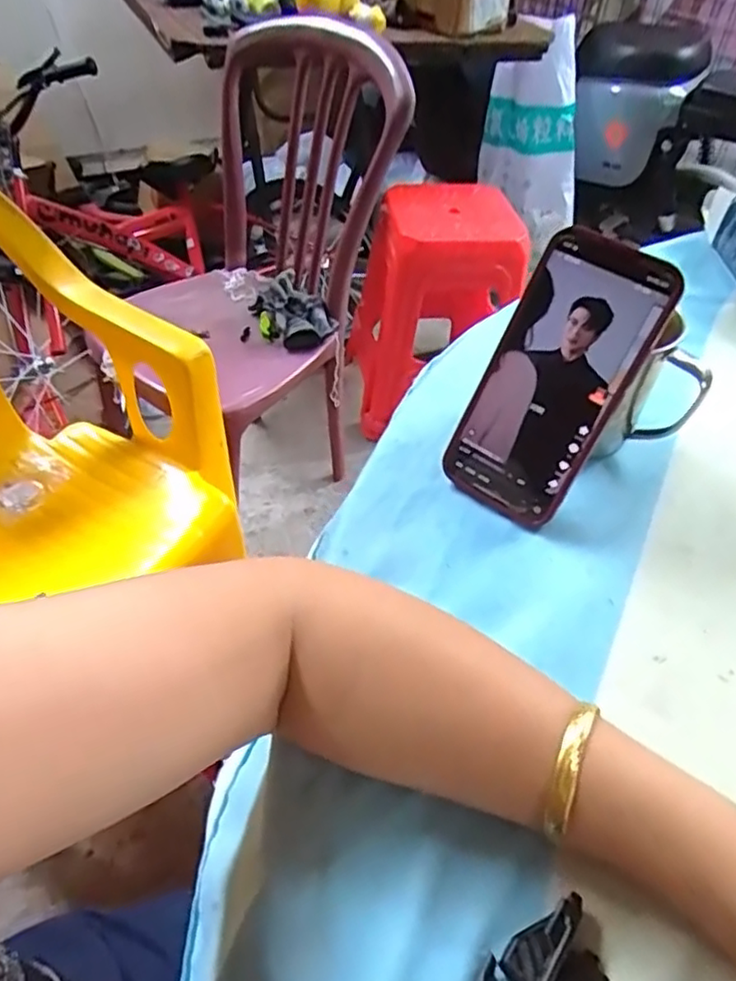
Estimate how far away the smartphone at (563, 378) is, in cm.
38.0
